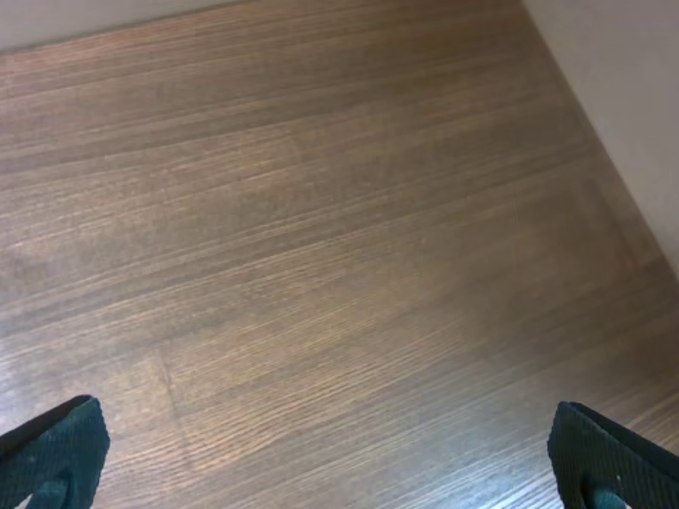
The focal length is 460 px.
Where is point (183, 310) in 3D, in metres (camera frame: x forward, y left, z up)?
(0.363, 0.125, -0.045)

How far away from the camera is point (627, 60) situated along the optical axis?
1.474 feet

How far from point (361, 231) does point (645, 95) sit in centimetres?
30.7

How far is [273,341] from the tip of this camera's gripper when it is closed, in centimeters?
28.5

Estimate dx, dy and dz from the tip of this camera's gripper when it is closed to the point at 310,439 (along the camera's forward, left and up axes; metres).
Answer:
(0.266, 0.020, -0.111)

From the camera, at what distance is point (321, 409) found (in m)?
0.37

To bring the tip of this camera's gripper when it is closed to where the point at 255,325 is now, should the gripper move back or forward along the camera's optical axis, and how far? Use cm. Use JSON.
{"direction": "forward", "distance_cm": 27.8}

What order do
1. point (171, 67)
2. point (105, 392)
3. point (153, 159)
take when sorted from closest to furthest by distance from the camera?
point (105, 392), point (153, 159), point (171, 67)

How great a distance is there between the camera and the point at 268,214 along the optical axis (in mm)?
399

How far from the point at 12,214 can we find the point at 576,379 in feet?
1.65

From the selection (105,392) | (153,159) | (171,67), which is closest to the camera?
(105,392)

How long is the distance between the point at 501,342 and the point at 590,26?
33.5 cm

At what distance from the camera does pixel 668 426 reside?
433 mm

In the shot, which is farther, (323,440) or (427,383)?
(427,383)

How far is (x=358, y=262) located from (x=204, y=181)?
0.496 feet

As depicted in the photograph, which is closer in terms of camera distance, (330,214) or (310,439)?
(310,439)

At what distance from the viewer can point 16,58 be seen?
384 millimetres

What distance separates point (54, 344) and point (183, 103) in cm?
22.7

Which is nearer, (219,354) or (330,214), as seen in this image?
(219,354)

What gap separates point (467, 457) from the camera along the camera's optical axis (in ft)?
1.26

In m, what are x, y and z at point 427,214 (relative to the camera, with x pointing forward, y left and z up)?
(0.433, -0.082, 0.038)

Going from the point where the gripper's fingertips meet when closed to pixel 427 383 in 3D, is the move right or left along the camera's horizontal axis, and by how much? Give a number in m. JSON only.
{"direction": "right", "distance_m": 0.078}

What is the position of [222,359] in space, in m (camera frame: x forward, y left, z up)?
(0.360, 0.092, -0.083)

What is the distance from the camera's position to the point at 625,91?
18.15 inches

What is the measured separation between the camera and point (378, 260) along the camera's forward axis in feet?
1.35

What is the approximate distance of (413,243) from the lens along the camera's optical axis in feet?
1.38

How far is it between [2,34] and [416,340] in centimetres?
43.5
